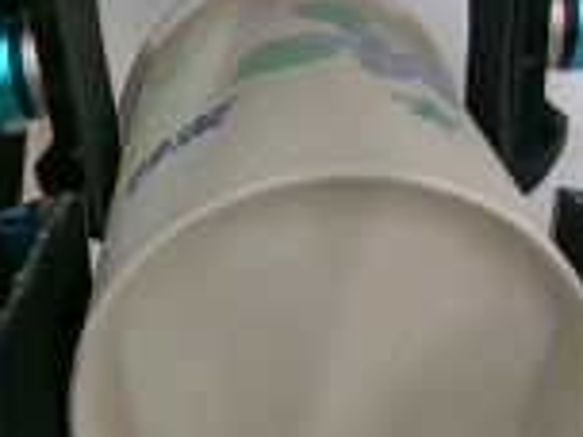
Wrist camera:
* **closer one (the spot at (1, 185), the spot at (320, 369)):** the spot at (320, 369)
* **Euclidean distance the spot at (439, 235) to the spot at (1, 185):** 12.0 inches
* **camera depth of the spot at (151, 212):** 3.1 inches
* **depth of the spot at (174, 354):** 3.0 inches
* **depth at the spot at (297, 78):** 3.6 inches
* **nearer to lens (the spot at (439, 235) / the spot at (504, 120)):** the spot at (439, 235)
